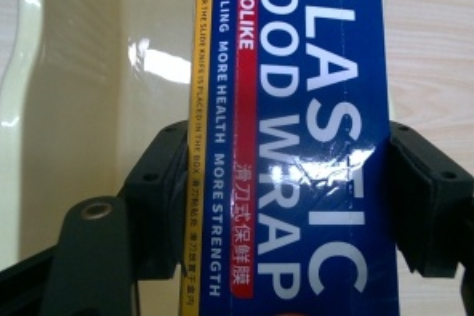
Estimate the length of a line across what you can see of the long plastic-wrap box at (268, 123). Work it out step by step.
Real size ≈ 5.3 cm
Opposite edges: (189, 123), (388, 123)
Size in the image = 388 - 189 = 199 px
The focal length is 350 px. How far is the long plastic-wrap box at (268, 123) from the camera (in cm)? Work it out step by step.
Distance from the camera = focal length × real size / size in the image = 350 × 5.3 / 199 = 9.3 cm
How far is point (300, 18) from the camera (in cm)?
9.9
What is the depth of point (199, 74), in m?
0.092
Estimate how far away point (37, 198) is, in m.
0.146
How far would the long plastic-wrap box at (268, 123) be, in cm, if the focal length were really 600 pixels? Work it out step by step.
Distance from the camera = focal length × real size / size in the image = 600 × 5.3 / 199 = 16.0 cm
